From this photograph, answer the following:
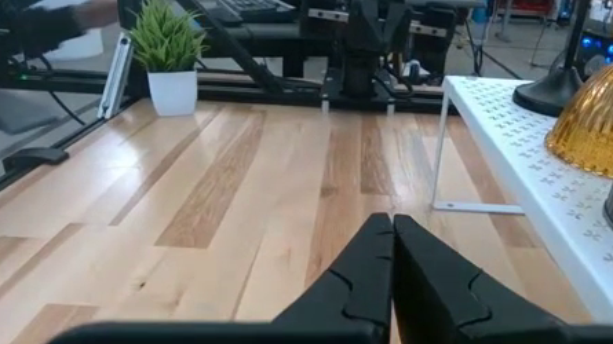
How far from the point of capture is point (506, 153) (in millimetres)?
247

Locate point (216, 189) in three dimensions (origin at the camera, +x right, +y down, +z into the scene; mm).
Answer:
(-93, 18, 488)

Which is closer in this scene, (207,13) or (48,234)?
(48,234)

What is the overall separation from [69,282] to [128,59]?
17.75 inches

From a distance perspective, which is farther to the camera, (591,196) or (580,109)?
(580,109)

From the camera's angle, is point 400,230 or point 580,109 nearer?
point 400,230

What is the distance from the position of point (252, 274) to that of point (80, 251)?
144 millimetres

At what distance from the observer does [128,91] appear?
739 mm

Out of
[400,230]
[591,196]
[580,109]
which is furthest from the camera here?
[580,109]

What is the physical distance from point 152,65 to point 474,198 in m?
0.473

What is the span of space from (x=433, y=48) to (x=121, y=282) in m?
0.445

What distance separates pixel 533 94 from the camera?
32.4 centimetres

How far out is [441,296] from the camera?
6.4 centimetres

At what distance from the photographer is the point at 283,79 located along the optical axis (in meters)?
0.792

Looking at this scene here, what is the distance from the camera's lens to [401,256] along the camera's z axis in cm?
8.4

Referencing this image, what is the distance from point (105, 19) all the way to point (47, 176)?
0.953ft

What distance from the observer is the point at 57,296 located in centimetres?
33.8

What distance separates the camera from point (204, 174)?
0.518 metres

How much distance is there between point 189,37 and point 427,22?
341 mm

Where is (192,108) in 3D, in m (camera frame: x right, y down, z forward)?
(-0.170, -0.097, 0.692)

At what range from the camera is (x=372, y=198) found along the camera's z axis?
0.477m

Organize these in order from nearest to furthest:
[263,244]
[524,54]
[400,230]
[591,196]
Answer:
[400,230] < [591,196] < [263,244] < [524,54]

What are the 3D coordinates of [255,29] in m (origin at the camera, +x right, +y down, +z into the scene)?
(-0.113, -0.324, 1.026)
